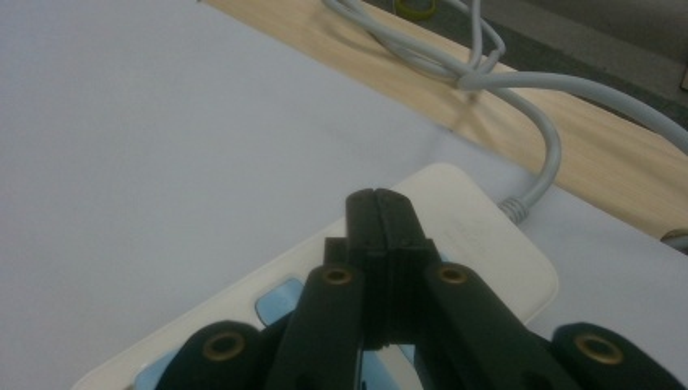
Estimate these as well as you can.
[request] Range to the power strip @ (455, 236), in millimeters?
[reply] 139 millimeters, roughly.
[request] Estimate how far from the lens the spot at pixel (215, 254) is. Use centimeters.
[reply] 16.4 centimeters from the camera.
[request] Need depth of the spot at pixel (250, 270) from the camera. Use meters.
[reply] Close to 0.161 meters.
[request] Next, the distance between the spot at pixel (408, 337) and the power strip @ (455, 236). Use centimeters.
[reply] Somewhere around 6.8 centimeters.
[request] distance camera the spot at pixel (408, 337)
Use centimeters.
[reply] Roughly 8.0 centimeters from the viewpoint.
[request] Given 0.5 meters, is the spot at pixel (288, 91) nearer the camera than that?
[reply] yes
